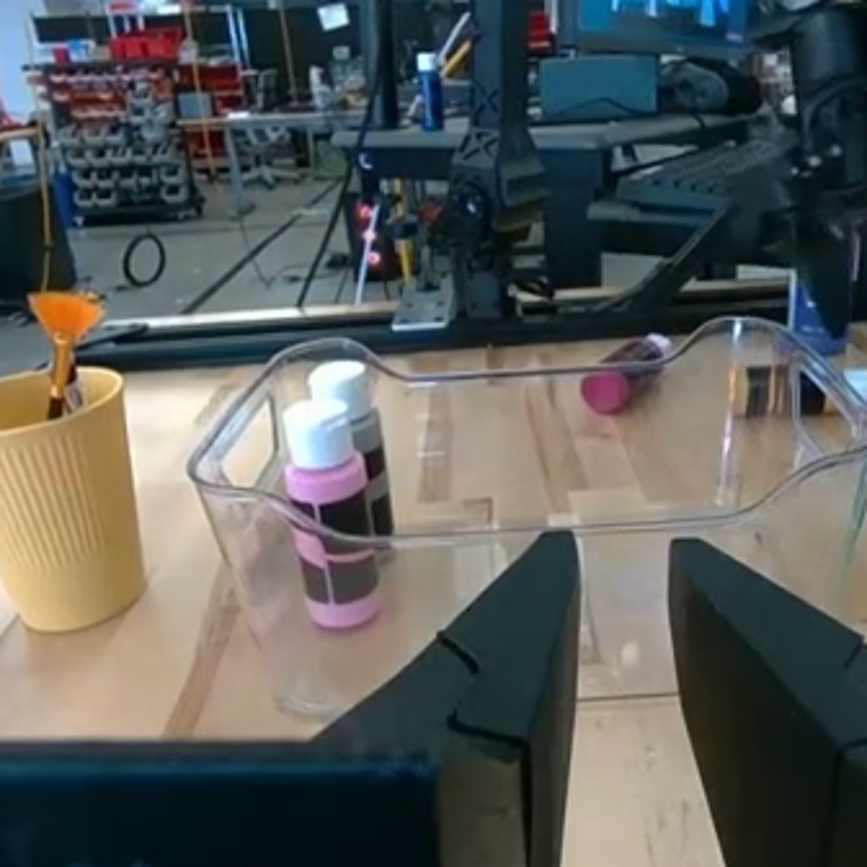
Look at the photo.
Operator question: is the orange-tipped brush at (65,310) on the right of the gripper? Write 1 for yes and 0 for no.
0
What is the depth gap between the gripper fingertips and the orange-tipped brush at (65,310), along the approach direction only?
I'd say 257 millimeters.
